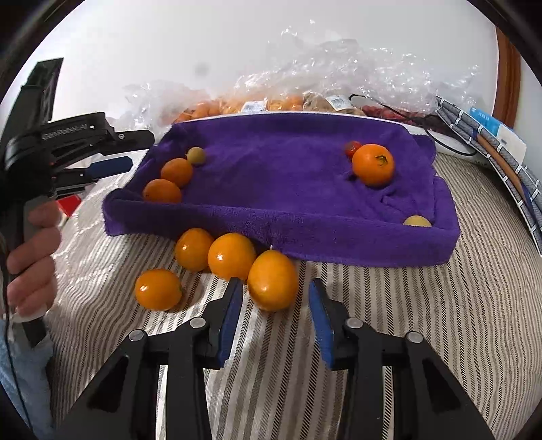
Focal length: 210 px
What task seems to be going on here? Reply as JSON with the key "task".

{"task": "picking up small round fruit with a gripper, next to an open container"}

Find the depth of the spot at pixel (98, 192).

The camera is 287 millimeters from the spot at pixel (98, 192).

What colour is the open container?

The open container is purple.

The spot located at (288, 176): how much farther than the spot at pixel (183, 358)?

Roughly 160 millimeters.

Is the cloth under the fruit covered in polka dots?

No, the cloth under the fruit has stripes.

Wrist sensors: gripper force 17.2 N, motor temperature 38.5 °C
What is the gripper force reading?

17.2 N

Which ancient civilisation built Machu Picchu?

The Inca

From the camera, how far is the striped bedding located at (390, 305)?

I'd say 121 millimeters.

which is nearer, the spot at pixel (384, 224) or the spot at pixel (211, 182)

I'd say the spot at pixel (384, 224).

